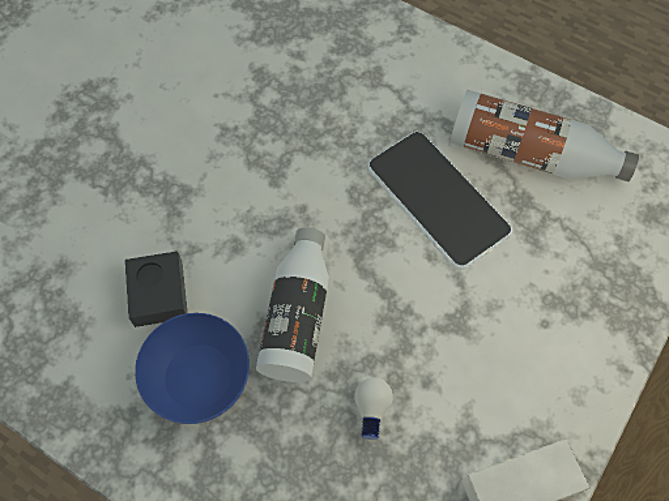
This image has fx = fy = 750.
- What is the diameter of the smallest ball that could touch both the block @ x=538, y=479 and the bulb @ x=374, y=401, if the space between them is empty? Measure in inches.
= 3.2
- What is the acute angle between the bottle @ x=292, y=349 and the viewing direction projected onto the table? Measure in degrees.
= 9
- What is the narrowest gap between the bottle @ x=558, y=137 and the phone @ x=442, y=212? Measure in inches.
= 0.5
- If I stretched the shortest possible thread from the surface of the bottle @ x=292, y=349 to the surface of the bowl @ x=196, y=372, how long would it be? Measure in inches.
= 0.2
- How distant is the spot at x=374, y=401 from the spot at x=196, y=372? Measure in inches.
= 6.8
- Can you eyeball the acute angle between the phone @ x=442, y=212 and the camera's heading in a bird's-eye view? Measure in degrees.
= 37
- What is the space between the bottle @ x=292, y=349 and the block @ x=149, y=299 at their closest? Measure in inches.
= 3.2
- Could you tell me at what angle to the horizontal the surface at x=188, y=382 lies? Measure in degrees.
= 0
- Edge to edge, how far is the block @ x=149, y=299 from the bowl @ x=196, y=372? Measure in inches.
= 0.4
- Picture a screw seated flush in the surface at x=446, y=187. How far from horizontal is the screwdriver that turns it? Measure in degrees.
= 90
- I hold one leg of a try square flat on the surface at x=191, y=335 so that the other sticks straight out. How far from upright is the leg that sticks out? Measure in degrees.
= 45
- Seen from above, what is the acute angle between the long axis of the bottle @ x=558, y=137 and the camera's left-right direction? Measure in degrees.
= 20
